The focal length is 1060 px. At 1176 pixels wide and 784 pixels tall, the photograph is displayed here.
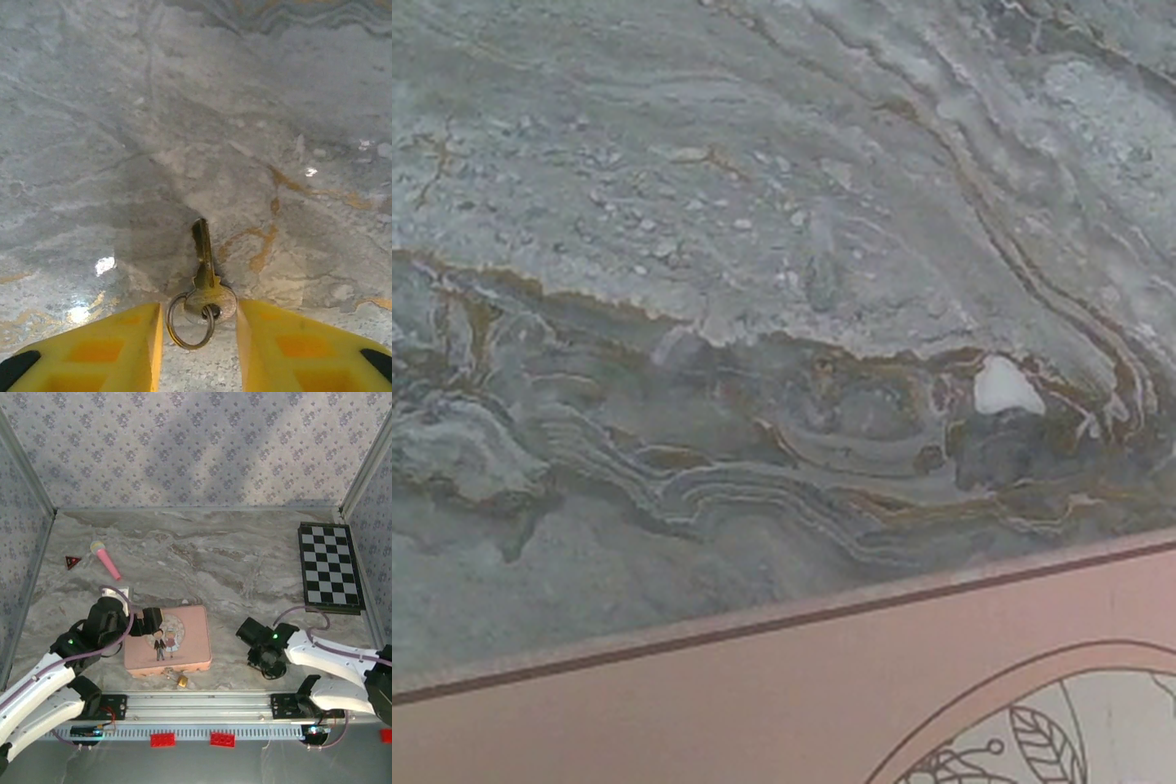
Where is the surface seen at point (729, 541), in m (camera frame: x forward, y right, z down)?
(0.246, -0.012, 0.035)

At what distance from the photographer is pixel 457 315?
0.251m

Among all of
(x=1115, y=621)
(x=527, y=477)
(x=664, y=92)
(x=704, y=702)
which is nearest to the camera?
(x=704, y=702)

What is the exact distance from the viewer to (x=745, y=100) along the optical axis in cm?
30.0

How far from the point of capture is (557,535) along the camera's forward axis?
23.6 cm

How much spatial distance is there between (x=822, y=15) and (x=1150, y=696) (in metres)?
0.230

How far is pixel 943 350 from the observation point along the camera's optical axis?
0.286m

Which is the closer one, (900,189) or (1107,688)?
(1107,688)

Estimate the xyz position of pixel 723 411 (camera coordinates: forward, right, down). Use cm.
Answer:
(25.9, -1.4, 0.5)

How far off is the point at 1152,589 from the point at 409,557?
0.488ft

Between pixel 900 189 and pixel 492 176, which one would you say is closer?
pixel 492 176

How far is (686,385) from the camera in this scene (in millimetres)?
259

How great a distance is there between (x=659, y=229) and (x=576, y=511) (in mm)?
77

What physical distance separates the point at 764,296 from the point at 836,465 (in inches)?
1.89

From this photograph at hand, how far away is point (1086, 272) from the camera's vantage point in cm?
31.2

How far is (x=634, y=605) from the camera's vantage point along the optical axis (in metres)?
0.234

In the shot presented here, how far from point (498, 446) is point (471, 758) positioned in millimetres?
114

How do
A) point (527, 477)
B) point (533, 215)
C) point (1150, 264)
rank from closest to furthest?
point (527, 477) < point (533, 215) < point (1150, 264)

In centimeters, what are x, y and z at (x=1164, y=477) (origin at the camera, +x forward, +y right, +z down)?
(29.0, 10.9, 2.4)

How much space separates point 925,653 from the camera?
0.156 metres

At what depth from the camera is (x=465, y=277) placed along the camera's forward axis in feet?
0.836

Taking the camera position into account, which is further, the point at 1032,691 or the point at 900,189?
the point at 900,189
